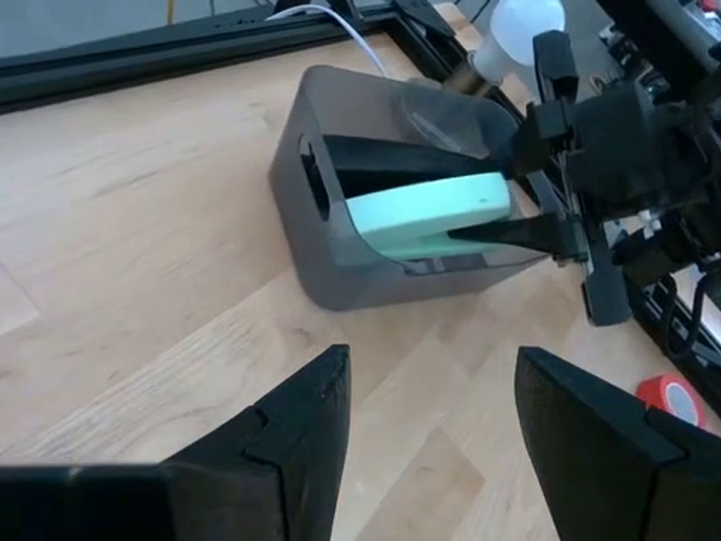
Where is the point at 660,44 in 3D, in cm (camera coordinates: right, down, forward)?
(42.0, -31.7, 65.8)

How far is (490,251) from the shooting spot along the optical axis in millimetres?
341

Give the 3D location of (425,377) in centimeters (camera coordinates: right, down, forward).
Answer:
(4.5, 7.3, 32.9)

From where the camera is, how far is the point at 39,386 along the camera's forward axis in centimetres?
22.3

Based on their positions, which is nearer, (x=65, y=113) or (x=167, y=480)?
(x=167, y=480)

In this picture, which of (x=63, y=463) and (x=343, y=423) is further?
(x=63, y=463)

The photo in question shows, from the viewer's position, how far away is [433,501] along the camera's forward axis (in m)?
0.288

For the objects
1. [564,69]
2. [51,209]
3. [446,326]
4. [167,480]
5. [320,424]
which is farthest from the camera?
[446,326]

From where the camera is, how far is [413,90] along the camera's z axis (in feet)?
1.149

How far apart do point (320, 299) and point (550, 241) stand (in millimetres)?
146

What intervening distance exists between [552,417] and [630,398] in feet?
0.047

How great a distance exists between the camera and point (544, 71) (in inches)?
11.41

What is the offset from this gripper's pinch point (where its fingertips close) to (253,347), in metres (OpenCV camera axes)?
(-0.077, 0.024, 0.172)

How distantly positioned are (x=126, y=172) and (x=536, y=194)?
31.7 centimetres

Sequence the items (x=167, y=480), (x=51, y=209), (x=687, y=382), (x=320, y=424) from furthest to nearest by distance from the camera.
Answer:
(x=687, y=382) > (x=51, y=209) > (x=320, y=424) > (x=167, y=480)

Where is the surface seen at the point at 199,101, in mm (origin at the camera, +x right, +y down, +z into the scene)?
(-113, -119, 348)

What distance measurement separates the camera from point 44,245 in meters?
0.253

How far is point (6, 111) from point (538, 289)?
0.405 meters

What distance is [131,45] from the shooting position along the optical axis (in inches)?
12.53

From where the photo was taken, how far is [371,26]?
0.491m

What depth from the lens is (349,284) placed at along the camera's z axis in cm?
28.6

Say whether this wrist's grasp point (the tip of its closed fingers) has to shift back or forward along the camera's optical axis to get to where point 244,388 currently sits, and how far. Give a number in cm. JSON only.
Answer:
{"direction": "forward", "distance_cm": 15.9}

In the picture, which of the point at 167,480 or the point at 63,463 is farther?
the point at 63,463

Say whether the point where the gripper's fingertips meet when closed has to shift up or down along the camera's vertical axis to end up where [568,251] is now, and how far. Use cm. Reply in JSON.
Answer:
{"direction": "up", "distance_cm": 3.1}

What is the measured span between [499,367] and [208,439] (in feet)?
1.086

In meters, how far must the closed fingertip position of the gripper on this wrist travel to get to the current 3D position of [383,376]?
0.211

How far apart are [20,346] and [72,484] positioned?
233 mm
